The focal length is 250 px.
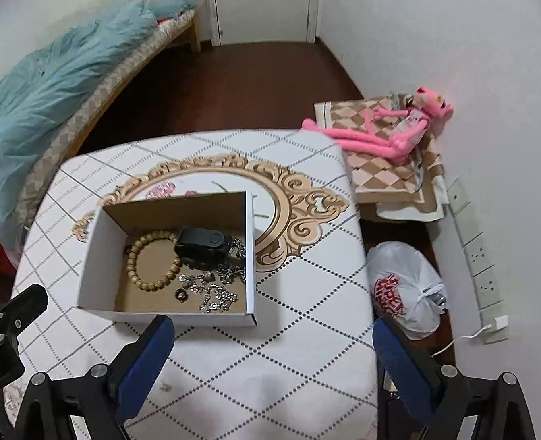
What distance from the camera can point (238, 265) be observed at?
26.5 cm

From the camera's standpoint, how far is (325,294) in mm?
250

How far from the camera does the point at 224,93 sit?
50.62 inches

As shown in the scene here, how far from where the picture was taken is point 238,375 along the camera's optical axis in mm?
206

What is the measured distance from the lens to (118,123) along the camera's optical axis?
1192 mm

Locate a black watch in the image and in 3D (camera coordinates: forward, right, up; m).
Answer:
(204, 246), at (0.224, -0.062, -0.024)

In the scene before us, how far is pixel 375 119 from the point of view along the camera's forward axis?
0.74 metres

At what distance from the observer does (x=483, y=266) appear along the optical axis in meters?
0.43

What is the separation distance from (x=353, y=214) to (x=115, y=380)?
300 mm

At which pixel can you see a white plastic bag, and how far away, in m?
(407, 289), 0.502 m

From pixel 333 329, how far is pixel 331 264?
72 millimetres

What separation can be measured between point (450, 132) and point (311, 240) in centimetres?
59.5

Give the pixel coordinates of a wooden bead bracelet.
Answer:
[152, 260]

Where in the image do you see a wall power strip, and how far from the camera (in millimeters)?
[480,268], 441 millimeters

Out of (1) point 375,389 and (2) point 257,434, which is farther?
(1) point 375,389

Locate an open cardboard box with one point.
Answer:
(99, 260)

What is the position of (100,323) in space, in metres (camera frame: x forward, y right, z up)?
(0.228, -0.207, -0.118)

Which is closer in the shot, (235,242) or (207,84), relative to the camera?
(235,242)

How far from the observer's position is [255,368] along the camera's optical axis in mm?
210

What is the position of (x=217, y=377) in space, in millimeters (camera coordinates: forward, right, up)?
(205, -53, -153)

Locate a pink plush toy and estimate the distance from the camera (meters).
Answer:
(404, 147), 0.550 meters

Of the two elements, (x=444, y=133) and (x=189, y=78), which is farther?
(x=189, y=78)

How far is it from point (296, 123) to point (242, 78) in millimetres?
608
